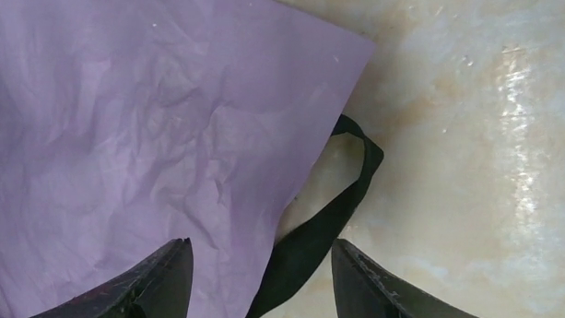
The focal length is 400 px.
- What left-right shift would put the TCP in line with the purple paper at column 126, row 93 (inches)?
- 2.6 in left
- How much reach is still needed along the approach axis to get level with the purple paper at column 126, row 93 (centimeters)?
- 8.1 cm
